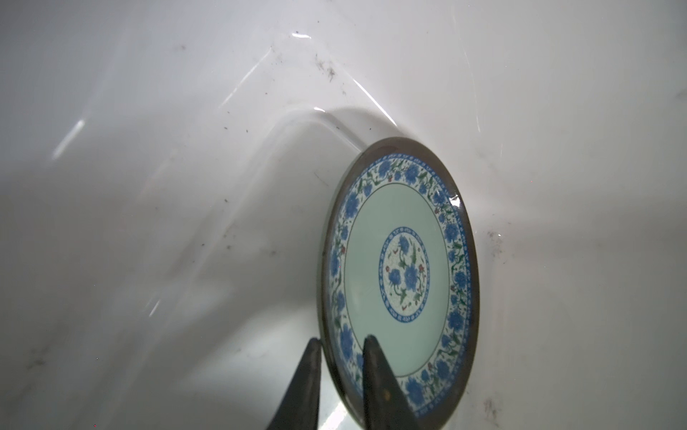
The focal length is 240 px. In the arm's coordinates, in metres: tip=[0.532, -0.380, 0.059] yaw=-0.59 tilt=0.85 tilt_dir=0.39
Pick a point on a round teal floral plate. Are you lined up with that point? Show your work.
Round teal floral plate: pixel (399, 284)
Spot straight below the gripper: (330, 344)
Gap right in the image ≈ 0.058 m
Gap up in the image ≈ 0.019 m
Image right, in the arm's axes = (cos(yaw), sin(yaw)) = (cos(-0.59), sin(-0.59)) = (0.831, -0.556)
Image up, in the arm's axes = (-sin(yaw), cos(yaw)) = (0.556, 0.831)
Move = gap right × image right + gap up × image up = 0.058 × (0.831, -0.556) + 0.019 × (0.556, 0.831) = (0.059, -0.016) m
Goal = tip + move = (0.532, -0.380) + (0.059, -0.016) = (0.591, -0.396) m
Length of the move = √(0.059² + (-0.016)²) = 0.061 m
Lined up (within 0.02 m)? 0.061 ≥ 0.02, so no
